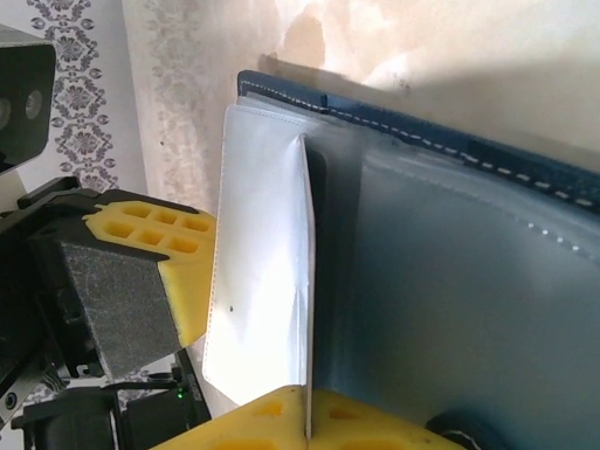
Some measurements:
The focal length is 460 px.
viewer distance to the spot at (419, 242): 8.1 cm.
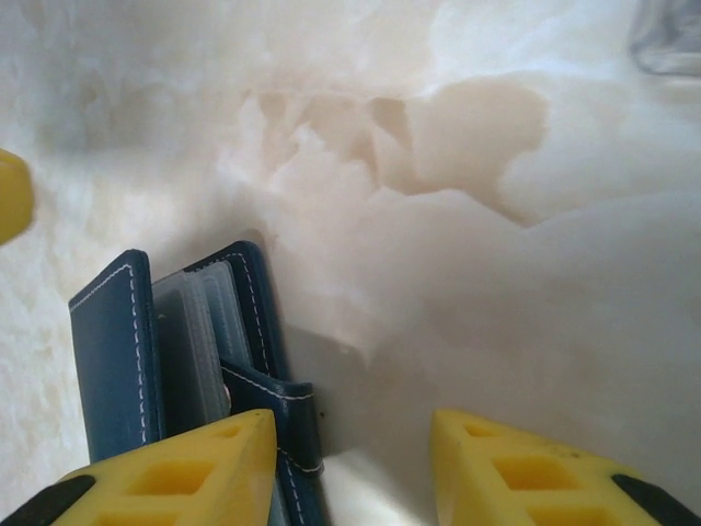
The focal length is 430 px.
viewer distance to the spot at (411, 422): 9.8 cm.
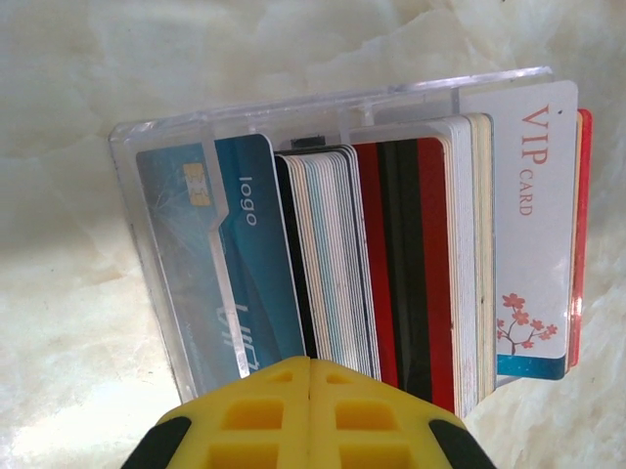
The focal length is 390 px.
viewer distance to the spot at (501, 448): 25.7 cm.
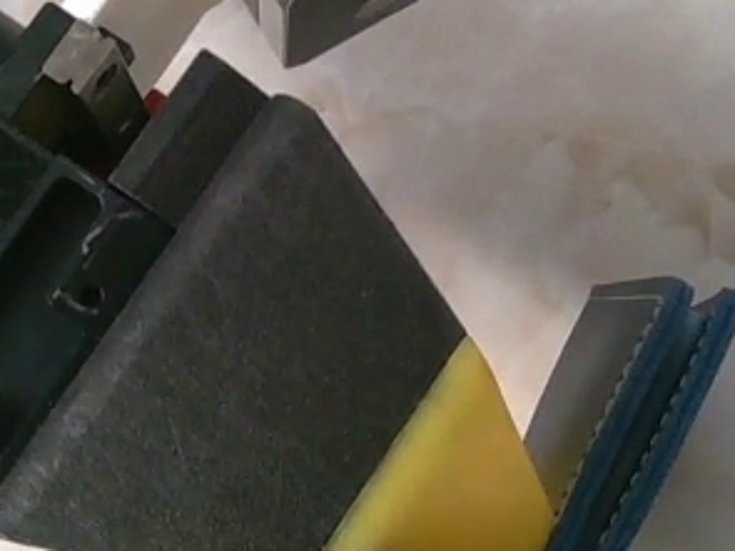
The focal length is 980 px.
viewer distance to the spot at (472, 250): 24.1 cm.
